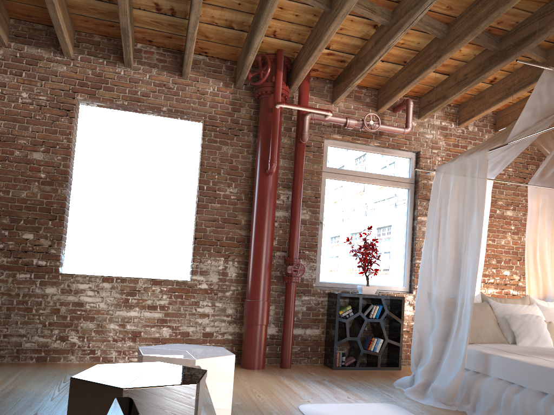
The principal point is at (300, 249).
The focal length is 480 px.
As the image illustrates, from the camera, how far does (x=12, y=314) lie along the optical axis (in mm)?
4630

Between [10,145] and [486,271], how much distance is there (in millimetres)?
5679

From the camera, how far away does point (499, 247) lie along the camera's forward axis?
6.34 meters

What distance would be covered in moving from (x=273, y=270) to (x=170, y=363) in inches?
118

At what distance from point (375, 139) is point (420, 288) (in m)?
2.21

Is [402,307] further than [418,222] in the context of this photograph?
No

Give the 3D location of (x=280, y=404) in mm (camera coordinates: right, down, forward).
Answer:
(-150, 1195, 3659)

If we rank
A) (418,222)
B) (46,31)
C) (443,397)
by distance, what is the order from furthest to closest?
1. (418,222)
2. (46,31)
3. (443,397)

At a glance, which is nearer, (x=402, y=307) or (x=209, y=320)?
(x=209, y=320)

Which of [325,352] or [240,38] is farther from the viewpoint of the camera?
[325,352]

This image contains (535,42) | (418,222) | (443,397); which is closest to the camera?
(443,397)

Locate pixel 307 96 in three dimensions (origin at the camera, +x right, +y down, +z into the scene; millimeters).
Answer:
(63, -1710, 5371)

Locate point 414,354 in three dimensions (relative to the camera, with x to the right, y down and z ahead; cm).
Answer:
(107, 99, 447)

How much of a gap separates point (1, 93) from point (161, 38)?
1650 millimetres

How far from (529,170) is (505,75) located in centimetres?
165

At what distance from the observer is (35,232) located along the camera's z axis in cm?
472

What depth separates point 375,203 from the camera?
5.93 meters

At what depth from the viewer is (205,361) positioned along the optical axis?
2.68m

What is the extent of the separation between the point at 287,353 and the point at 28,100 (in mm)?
3694

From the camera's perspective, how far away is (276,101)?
5.02m

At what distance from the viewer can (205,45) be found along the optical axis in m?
5.06

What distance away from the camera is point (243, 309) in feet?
17.4

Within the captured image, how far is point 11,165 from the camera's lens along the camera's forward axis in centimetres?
468
